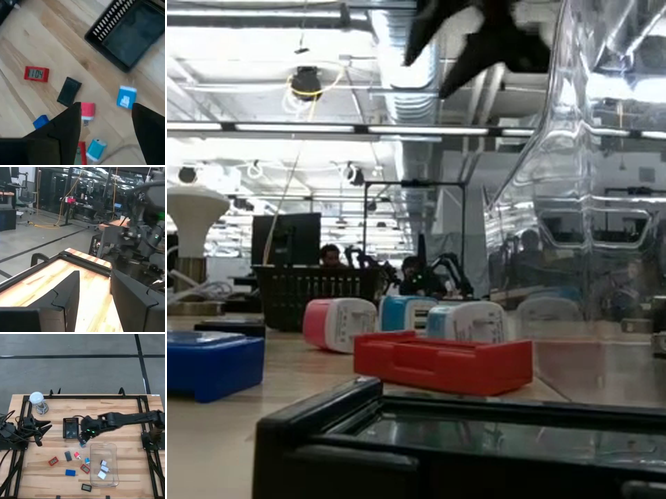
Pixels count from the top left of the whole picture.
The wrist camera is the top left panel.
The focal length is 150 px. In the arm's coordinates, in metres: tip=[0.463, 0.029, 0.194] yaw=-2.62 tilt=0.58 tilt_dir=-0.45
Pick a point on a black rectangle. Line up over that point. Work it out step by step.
Black rectangle: pixel (68, 90)
Where the gripper would land: (133, 102)
Gap right in the image ≈ -0.137 m
Gap up in the image ≈ 0.026 m
Image right, in the arm's axes = (cos(yaw), sin(yaw)) = (cos(-2.62), sin(-2.62)) = (-0.867, -0.498)
Image up, in the arm's axes = (-sin(yaw), cos(yaw)) = (0.498, -0.867)
Move = gap right * image right + gap up * image up = -0.137 * (-0.867, -0.498) + 0.026 * (0.498, -0.867) = (0.132, 0.046) m
Goal = tip + move = (0.463, 0.029) + (0.132, 0.046) = (0.595, 0.075) m
Length of the move = sqrt(0.132^2 + 0.046^2) = 0.140 m
Lined up to begin with (within 0.02 m)? 0.140 >= 0.02, so no
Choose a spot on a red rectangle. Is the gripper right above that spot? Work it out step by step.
Red rectangle: pixel (36, 74)
Where the gripper would land: (133, 102)
Gap right in the image ≈ -0.231 m
Gap up in the image ≈ 0.070 m
Image right, in the arm's axes = (cos(yaw), sin(yaw)) = (cos(-2.62), sin(-2.62)) = (-0.867, -0.498)
Image up, in the arm's axes = (-sin(yaw), cos(yaw)) = (0.498, -0.867)
Move = gap right * image right + gap up * image up = -0.231 * (-0.867, -0.498) + 0.070 * (0.498, -0.867) = (0.235, 0.054) m
Goal = tip + move = (0.463, 0.029) + (0.235, 0.054) = (0.698, 0.083) m
Length of the move = sqrt(0.235^2 + 0.054^2) = 0.241 m
Lined up (within 0.02 m)? 0.241 >= 0.02, so no
